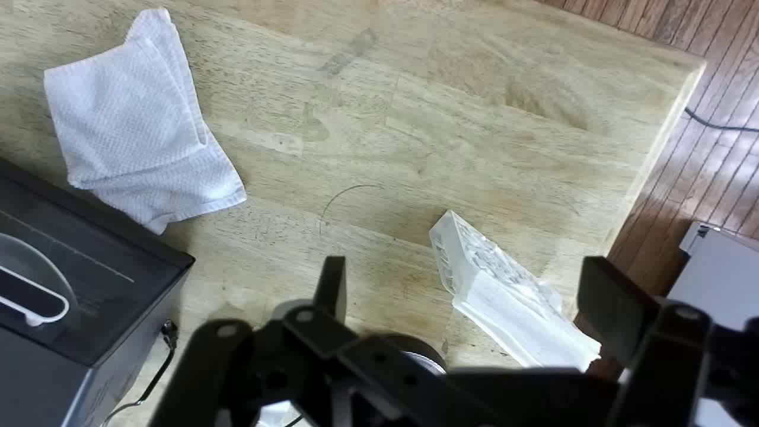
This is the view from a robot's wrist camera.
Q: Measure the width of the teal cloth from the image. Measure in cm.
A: No teal cloth visible.
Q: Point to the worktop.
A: (367, 142)
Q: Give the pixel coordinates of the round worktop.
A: Round worktop not visible.
